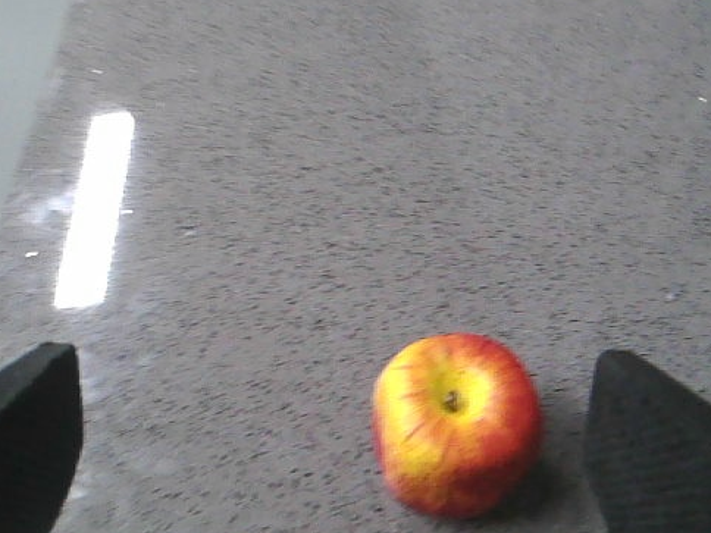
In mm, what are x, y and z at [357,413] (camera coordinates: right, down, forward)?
(1, 72, 364)

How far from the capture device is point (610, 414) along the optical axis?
11.4 centimetres

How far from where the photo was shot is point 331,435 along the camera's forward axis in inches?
14.10

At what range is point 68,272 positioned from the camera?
0.44m

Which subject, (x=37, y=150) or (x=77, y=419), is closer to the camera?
(x=77, y=419)

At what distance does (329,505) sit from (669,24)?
43.5cm

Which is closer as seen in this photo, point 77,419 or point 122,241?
point 77,419

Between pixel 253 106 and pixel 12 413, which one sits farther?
pixel 253 106

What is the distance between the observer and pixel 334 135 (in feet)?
1.63

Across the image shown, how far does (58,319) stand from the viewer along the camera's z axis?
41.7 cm

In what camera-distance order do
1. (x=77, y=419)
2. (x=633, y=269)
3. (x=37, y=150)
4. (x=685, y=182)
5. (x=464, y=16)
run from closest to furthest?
1. (x=77, y=419)
2. (x=633, y=269)
3. (x=685, y=182)
4. (x=37, y=150)
5. (x=464, y=16)

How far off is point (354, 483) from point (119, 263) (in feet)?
0.66

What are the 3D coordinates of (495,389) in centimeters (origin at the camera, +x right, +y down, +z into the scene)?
(5.6, 4.9, 29.5)

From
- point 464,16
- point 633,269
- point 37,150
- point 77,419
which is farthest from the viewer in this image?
point 464,16

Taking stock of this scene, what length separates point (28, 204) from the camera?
1.571 ft

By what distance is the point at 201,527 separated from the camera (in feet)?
1.10

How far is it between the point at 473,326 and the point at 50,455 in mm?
298

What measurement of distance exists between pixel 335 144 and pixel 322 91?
0.06m

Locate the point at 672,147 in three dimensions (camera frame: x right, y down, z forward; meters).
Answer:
(0.200, -0.076, 0.462)

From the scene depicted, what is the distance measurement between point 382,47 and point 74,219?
26.3 centimetres

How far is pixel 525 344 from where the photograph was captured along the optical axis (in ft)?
1.25

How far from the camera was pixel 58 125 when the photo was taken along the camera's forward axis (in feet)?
1.74

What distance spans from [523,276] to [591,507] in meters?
0.13
